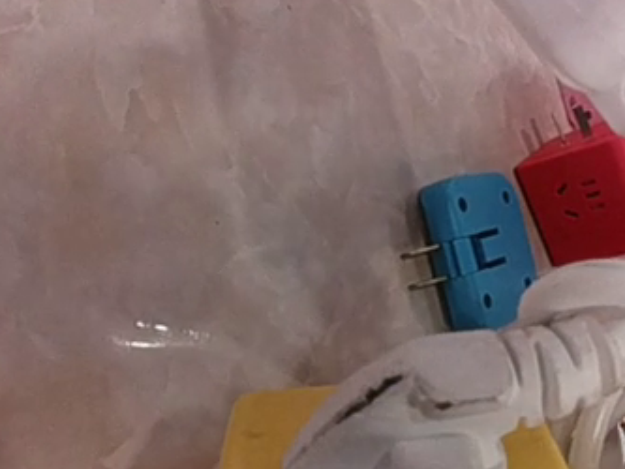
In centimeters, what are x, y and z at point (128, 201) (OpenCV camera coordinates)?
(-5.2, -0.9, 18.2)

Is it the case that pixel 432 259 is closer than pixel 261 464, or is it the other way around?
pixel 261 464

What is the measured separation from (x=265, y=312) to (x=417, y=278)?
0.076 m

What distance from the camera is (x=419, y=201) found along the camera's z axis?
0.267 metres

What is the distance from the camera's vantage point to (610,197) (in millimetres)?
314

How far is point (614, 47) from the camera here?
122 millimetres

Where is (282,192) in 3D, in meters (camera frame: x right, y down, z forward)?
(-0.010, -0.014, 0.220)

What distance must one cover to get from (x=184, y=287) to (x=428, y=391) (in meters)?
0.115

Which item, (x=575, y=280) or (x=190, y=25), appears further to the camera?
(x=190, y=25)

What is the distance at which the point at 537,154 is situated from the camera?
1.083ft

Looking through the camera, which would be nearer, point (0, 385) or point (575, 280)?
point (575, 280)

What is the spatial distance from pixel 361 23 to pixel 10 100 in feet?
0.502

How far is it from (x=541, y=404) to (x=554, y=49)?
77mm

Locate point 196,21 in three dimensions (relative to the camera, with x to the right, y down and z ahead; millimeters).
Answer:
(-39, -70, 210)

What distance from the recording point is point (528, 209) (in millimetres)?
327

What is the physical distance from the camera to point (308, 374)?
0.210 metres

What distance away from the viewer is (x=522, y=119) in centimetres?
34.5

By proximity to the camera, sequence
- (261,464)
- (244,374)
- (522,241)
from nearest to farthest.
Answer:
(261,464)
(244,374)
(522,241)

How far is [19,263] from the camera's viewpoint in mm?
157

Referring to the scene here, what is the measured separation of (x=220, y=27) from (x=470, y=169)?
0.137m

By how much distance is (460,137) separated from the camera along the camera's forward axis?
11.77 inches

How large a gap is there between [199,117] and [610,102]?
0.404ft

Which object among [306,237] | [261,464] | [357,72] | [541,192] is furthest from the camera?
[541,192]
